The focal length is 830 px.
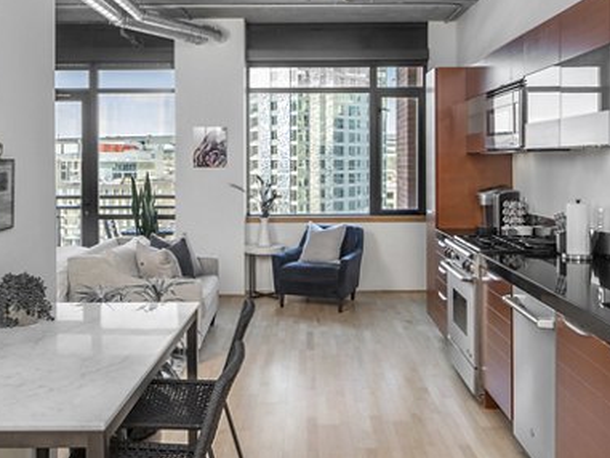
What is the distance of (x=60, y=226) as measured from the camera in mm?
9516

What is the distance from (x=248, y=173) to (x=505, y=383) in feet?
18.1

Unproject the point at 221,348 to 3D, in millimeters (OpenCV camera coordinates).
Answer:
(-657, 942, 6504)

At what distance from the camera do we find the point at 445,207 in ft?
22.9

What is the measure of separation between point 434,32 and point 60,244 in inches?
189

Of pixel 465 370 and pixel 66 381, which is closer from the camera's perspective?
pixel 66 381

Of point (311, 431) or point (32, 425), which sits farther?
point (311, 431)

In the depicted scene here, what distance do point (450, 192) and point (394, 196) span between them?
2.43 meters

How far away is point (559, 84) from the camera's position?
4.25 meters

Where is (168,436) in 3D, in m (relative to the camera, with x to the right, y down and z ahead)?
(-0.72, 1.10, 4.37)

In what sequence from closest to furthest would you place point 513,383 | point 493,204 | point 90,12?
point 513,383 → point 493,204 → point 90,12

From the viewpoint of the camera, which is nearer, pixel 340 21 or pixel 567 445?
pixel 567 445

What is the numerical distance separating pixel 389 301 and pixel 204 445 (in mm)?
6700

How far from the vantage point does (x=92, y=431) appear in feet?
6.11

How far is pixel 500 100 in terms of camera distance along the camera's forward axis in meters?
5.56

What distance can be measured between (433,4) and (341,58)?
144cm

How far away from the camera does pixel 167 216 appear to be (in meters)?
9.62

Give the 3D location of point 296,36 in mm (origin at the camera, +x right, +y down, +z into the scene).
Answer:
(-87, -2102, 9055)

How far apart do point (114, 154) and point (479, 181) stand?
444 cm

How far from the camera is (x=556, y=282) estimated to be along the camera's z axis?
11.7ft

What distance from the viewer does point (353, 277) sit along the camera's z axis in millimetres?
8406

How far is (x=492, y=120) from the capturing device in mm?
5839

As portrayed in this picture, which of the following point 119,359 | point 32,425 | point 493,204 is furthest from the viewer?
point 493,204
